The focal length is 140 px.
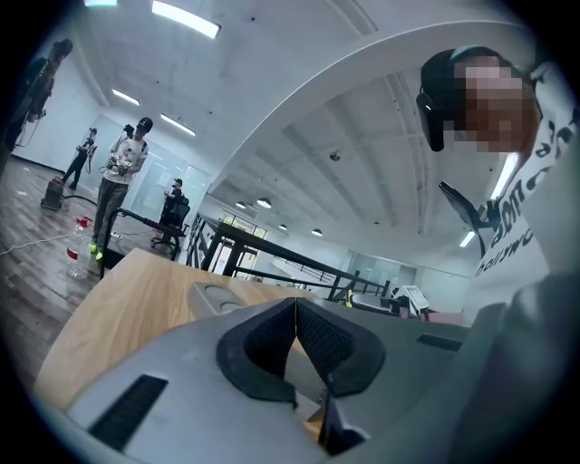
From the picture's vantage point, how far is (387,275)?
4.91 meters

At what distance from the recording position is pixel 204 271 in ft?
1.98

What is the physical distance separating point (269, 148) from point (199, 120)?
2.43 m

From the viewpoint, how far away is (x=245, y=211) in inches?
263.94

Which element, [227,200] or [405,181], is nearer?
[405,181]

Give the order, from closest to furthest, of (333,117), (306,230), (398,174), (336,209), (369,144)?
(333,117), (369,144), (398,174), (336,209), (306,230)

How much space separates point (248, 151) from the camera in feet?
6.43

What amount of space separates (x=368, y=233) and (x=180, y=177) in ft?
23.78

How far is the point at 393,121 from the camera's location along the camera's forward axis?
161.8 cm

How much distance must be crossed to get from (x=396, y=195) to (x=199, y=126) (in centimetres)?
640.8

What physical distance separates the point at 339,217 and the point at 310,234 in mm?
1587

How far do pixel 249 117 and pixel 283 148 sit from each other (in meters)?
1.21

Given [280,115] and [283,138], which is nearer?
[280,115]

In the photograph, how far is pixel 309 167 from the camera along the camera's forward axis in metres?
3.86

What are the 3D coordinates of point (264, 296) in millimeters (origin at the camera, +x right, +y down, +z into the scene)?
(-145, 336, 647)

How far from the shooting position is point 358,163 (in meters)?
2.97

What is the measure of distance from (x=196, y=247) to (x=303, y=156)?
3.39 meters

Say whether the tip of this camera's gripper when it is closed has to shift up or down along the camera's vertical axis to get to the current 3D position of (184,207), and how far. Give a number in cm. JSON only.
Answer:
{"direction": "up", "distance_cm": 54.9}

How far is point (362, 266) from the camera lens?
5430mm

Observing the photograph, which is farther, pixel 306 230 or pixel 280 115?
pixel 306 230

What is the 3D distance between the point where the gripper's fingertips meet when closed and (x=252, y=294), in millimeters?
605

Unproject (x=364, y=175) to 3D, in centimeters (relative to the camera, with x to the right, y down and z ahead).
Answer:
(190.2, -147.0, 324.2)

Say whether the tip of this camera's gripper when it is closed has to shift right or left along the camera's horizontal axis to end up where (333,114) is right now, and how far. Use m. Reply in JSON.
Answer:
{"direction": "right", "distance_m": 0.724}

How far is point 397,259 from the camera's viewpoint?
14.646 ft

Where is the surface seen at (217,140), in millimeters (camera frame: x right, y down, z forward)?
(-2514, -3054, 3769)

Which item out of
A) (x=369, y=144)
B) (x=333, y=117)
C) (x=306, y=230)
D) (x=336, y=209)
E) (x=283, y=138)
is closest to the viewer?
(x=333, y=117)

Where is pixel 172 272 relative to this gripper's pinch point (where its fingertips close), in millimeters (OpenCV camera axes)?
(-478, 110, 313)
